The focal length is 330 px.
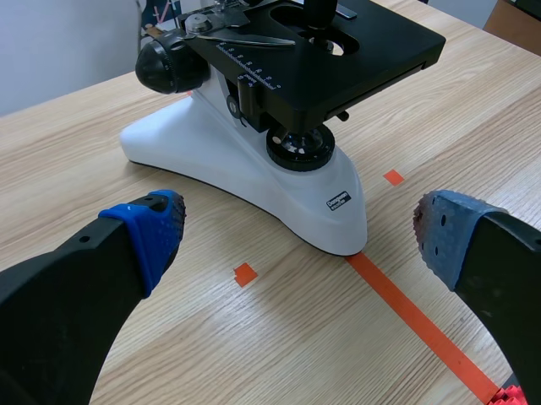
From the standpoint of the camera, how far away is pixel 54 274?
0.069 metres

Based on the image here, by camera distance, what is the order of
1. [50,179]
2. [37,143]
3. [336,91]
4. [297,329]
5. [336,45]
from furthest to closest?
[37,143] > [50,179] > [297,329] > [336,45] > [336,91]

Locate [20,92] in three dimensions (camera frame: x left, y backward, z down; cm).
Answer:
(92.5, -120.4, -42.7)

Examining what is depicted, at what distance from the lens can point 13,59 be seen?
1144 millimetres

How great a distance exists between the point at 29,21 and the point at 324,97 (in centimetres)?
140.0

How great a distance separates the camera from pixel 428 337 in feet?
0.963

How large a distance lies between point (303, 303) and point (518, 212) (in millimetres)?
275

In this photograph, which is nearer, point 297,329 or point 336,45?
point 336,45

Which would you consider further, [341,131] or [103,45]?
[103,45]

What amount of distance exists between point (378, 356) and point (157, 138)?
1.028ft

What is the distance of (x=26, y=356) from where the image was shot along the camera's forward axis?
0.063 meters

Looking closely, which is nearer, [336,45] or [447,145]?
[336,45]

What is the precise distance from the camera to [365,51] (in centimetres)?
21.9

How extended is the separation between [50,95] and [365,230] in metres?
1.434

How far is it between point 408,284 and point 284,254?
12.5cm

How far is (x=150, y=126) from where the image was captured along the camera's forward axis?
0.383 metres

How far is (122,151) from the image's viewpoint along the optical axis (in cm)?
42.5

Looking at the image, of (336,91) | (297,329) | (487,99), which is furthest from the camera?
(487,99)

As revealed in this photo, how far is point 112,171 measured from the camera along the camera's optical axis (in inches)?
15.89

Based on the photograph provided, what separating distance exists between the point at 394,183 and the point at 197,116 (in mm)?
242

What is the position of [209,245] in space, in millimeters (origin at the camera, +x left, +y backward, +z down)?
(66, -345, 39)

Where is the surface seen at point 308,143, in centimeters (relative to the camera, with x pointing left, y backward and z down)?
(-3.2, -30.4, -5.9)

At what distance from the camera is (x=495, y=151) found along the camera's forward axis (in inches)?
17.17
